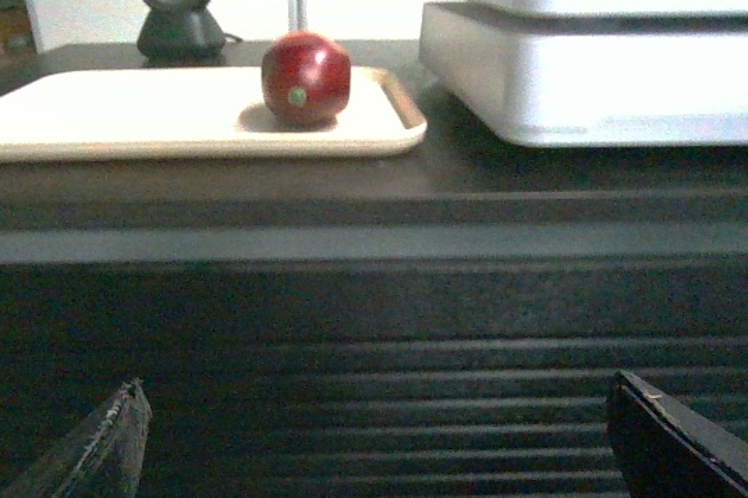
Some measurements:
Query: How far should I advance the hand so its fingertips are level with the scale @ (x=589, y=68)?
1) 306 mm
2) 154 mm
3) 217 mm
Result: 3
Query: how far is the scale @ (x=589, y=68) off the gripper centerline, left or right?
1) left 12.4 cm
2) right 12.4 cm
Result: 2
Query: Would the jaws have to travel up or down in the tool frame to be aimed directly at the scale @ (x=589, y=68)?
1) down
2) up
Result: 2
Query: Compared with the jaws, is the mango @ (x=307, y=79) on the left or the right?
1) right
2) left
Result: 2
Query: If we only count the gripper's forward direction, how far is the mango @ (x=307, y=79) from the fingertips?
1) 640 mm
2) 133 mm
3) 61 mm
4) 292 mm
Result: 4
